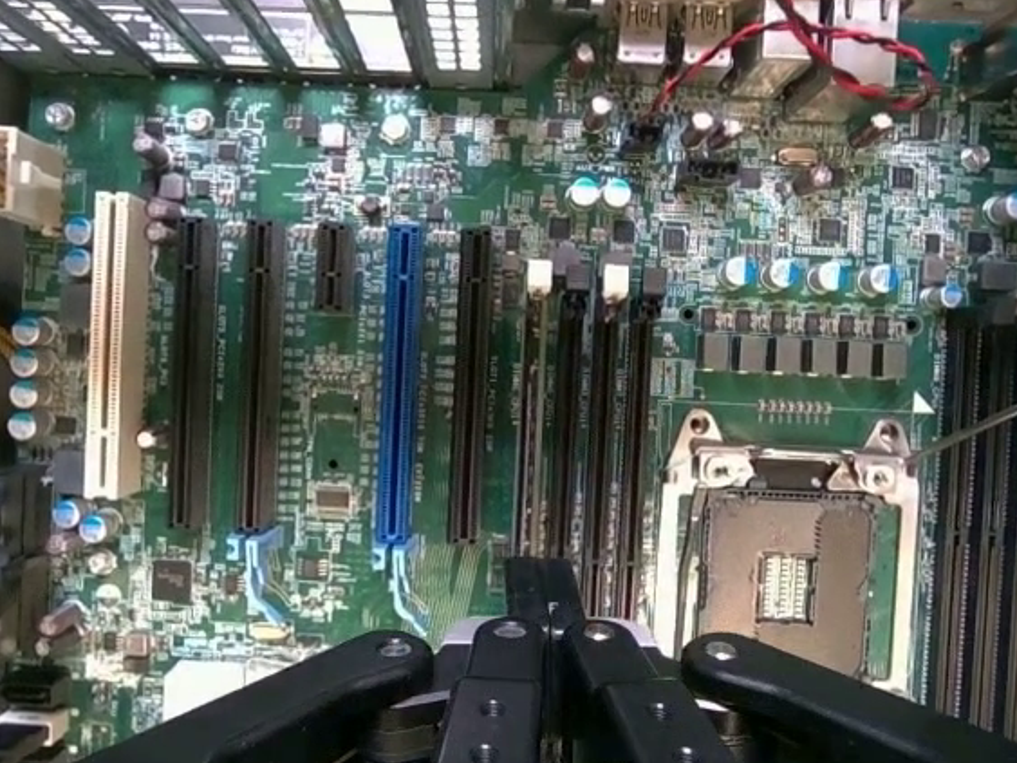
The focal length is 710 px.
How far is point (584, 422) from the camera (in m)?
0.208
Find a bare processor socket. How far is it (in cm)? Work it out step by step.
Location: (793, 563)
Opposite edges: (661, 540), (915, 555)
Apparent size = sqrt((915 - 661)^2 + (555 - 540)^2) = 254 px
Physical size ≈ 7.6 cm
Distance = focal length * physical size / apparent size = 710 * 7.6 / 254 = 21.2 cm
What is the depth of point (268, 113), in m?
0.210
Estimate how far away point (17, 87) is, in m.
0.209
